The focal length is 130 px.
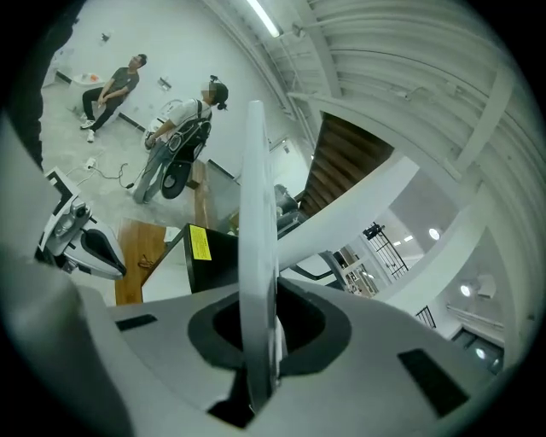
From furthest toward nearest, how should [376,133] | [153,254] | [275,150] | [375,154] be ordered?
[275,150], [375,154], [376,133], [153,254]

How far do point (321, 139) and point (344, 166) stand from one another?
80.1 centimetres

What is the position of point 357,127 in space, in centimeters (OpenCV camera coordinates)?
(131.7, -136.8, 148.9)

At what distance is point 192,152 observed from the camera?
129.0 centimetres

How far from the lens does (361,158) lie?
1.716 m

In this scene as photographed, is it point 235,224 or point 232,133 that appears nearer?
point 235,224

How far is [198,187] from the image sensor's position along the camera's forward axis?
2.456m

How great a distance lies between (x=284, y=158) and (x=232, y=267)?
4.546 metres

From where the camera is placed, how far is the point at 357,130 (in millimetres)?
1520

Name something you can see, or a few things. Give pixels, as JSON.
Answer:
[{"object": "shelf", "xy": [360, 278]}]

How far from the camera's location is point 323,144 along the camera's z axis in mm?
2339

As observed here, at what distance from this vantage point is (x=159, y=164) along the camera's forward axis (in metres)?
1.148

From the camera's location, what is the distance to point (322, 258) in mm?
1344

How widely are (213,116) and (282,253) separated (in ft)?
10.977

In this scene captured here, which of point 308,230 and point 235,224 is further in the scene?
point 235,224

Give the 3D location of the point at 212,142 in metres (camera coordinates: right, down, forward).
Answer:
(-1.540, -1.980, 2.942)

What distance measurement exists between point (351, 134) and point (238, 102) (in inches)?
101.49

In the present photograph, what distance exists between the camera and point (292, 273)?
146.1 cm
